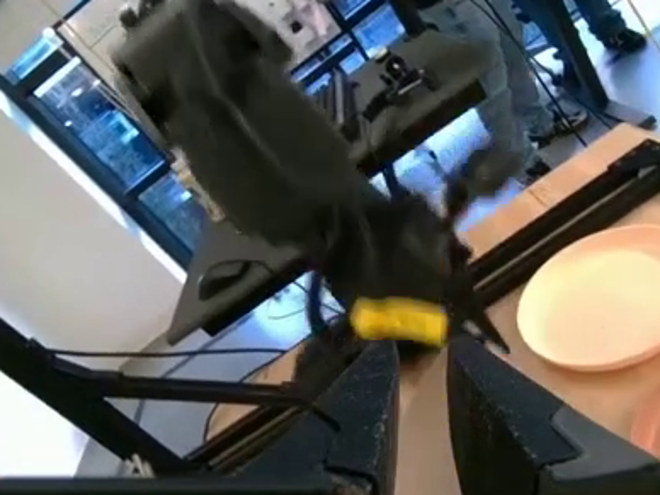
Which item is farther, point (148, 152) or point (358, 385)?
point (148, 152)

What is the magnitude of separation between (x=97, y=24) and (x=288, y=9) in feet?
3.215

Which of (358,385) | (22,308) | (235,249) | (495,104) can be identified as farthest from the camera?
(22,308)

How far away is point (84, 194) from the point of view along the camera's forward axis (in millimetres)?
3350

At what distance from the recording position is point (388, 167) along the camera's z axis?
950 millimetres

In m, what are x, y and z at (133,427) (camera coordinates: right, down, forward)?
(-0.242, 0.224, 0.692)

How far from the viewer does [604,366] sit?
0.479 meters

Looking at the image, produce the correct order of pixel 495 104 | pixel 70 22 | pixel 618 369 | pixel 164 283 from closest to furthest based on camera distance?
pixel 618 369, pixel 495 104, pixel 70 22, pixel 164 283

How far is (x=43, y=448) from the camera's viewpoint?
2.983 meters

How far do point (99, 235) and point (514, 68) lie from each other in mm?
2513

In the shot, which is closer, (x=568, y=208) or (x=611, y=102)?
(x=568, y=208)

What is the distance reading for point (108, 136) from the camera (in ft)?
11.249

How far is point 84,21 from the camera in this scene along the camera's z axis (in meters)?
2.928

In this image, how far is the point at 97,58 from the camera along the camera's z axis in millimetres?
2998

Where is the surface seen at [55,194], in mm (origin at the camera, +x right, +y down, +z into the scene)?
(-1573, -300, 3290)

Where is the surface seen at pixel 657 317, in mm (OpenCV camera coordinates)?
(306, 65, 490)

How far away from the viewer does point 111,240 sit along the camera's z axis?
3432mm

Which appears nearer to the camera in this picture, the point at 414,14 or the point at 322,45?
the point at 414,14

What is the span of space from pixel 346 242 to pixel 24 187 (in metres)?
3.415

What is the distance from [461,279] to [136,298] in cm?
345.8

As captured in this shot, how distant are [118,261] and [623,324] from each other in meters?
3.337

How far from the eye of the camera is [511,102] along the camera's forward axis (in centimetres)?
237.8

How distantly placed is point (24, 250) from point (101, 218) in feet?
1.455
